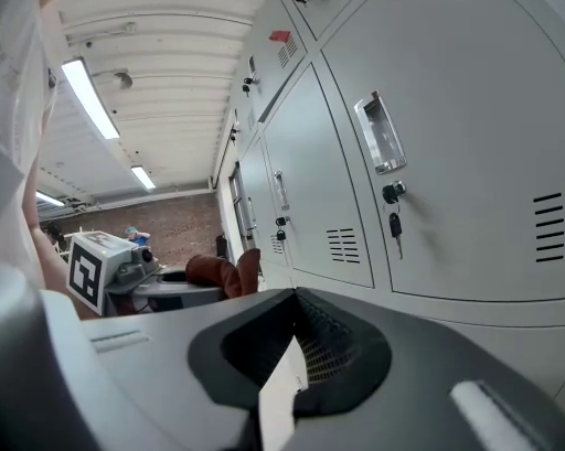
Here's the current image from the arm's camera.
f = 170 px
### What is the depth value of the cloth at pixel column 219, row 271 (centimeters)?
16.5

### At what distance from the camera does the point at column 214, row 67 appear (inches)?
52.7

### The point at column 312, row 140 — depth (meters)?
0.285

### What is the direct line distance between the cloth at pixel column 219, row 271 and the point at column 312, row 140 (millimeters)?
269

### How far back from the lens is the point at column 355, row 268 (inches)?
10.3

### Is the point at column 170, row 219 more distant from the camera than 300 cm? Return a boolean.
True

